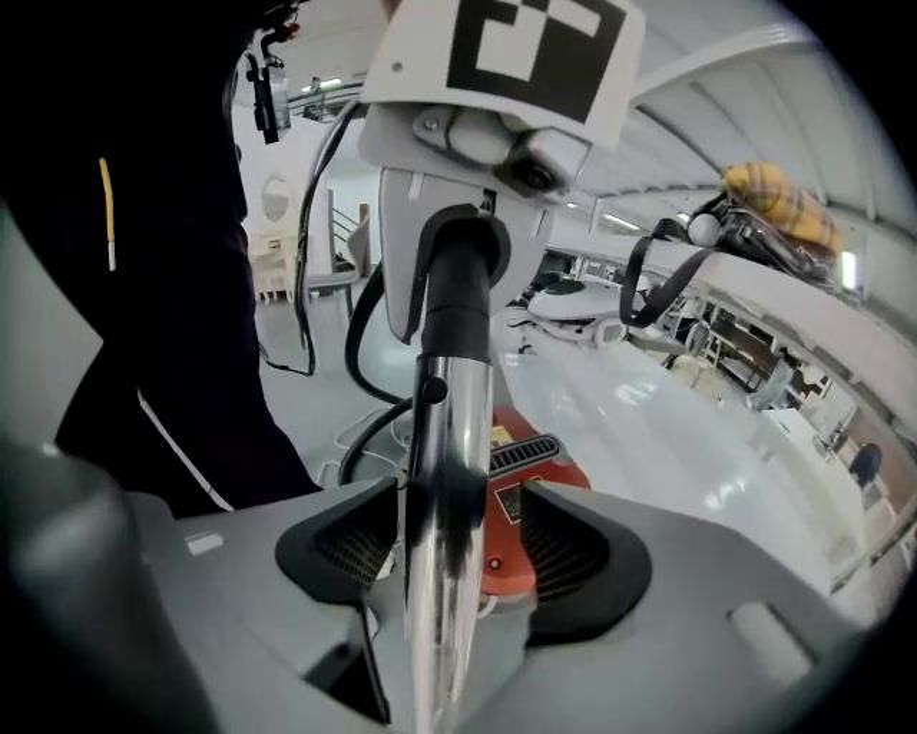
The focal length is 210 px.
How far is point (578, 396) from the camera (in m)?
0.56
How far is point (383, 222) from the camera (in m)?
0.09
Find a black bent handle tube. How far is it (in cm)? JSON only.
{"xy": [456, 330], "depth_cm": 8.9}
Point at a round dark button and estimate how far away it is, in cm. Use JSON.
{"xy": [434, 393], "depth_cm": 9.8}
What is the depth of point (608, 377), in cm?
62.8
